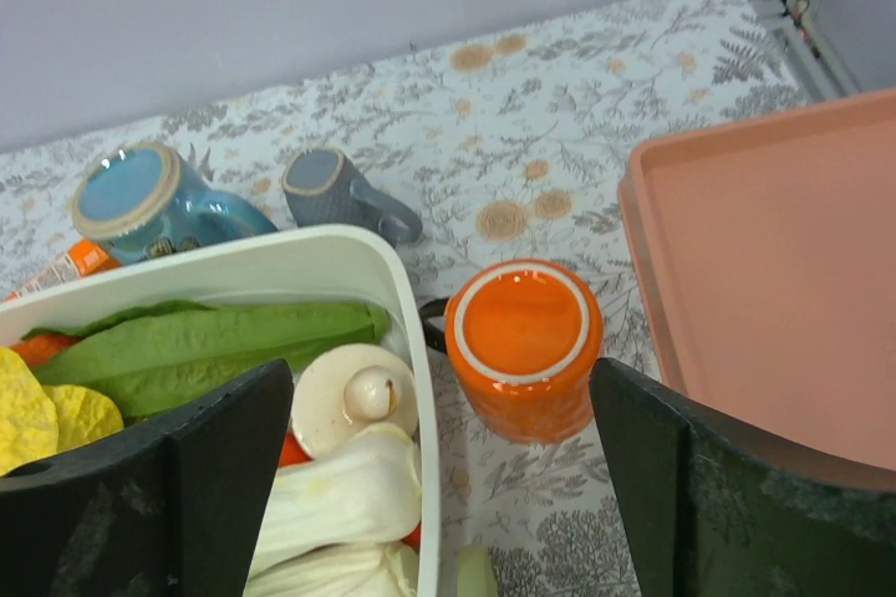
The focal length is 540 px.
Planning a pinch grasp on the orange mug: how wide is it?
[A] 5 centimetres
[B] 8 centimetres
B
Who is nearer to the camera, the orange mug or the pink tray?
[A] the orange mug
[B] the pink tray
A
